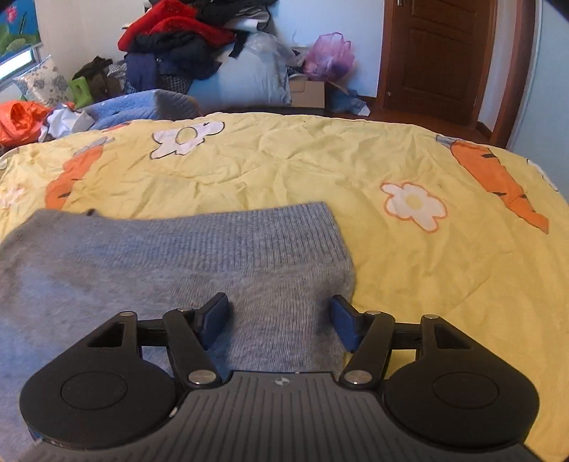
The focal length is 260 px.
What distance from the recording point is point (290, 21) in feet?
4.721

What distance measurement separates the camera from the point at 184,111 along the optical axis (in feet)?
1.999

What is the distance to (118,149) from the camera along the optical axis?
1.057ft

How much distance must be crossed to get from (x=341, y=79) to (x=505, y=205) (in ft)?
5.885

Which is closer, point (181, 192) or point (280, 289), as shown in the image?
point (280, 289)

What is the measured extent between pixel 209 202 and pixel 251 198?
0.038m

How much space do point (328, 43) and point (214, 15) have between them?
70.8cm

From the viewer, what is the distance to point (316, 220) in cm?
20.2

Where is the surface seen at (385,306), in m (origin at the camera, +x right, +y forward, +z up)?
(0.068, 0.161, -0.045)

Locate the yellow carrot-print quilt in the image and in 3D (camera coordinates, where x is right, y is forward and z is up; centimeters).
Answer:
[408, 256], at (9.7, 18.6, -1.4)

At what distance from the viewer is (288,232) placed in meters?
0.194

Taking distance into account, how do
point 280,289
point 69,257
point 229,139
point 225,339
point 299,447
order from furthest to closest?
point 229,139, point 69,257, point 280,289, point 225,339, point 299,447

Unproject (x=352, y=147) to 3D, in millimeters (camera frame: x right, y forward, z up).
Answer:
(81, 286, 104)

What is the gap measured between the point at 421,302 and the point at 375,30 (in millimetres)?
2056

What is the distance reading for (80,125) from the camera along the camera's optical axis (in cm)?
50.4

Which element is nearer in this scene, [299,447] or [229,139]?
[299,447]

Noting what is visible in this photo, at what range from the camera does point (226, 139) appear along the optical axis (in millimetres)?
306

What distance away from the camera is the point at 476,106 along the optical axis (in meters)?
1.554
